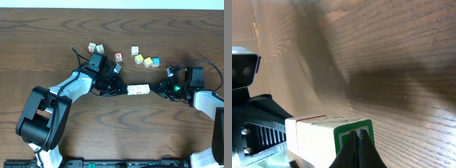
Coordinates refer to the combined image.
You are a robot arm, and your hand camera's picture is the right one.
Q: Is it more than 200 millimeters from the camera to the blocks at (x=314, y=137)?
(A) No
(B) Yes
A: (A) No
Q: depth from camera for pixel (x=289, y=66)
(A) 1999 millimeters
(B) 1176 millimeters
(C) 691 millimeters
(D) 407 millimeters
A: (D) 407 millimeters
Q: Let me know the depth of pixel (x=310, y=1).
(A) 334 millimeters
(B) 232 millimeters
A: (B) 232 millimeters
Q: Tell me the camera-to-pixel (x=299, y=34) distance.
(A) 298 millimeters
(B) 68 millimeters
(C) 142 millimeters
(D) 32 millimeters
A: (A) 298 millimeters
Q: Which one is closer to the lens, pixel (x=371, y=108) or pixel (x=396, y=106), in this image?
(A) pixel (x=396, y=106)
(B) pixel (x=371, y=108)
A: (A) pixel (x=396, y=106)
